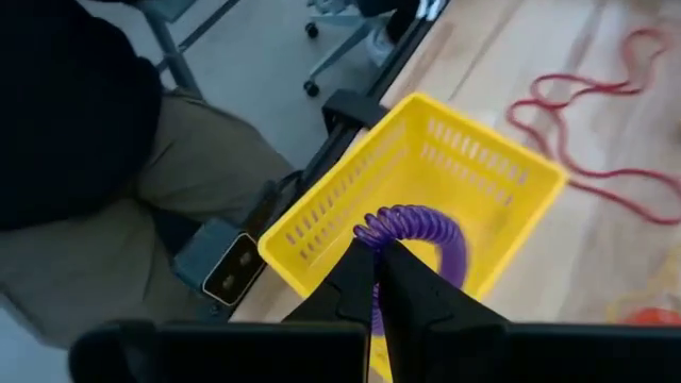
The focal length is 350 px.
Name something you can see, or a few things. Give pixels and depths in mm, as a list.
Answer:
- purple coil (420, 233): 111 mm

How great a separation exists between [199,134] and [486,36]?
457 millimetres

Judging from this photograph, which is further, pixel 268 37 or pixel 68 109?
pixel 268 37

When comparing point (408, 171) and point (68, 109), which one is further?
point (68, 109)

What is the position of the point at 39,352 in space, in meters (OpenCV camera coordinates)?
(-0.962, 0.512, 1.097)

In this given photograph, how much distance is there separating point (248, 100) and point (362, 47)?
55.9cm

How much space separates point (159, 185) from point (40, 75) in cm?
21.3

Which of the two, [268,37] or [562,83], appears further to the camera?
[268,37]

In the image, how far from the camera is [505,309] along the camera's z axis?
220 mm

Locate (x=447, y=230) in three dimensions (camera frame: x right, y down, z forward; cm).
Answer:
(3.6, 1.3, 11.8)

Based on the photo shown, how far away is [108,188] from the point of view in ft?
1.718

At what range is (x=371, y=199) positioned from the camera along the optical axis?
0.881ft

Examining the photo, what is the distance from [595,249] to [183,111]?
601mm

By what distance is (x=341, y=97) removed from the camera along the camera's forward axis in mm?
316

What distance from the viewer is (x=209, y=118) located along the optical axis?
23.87 inches

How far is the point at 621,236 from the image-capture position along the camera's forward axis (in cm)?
23.1

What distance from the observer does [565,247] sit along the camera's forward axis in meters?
0.233

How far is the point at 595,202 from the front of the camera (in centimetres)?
24.5
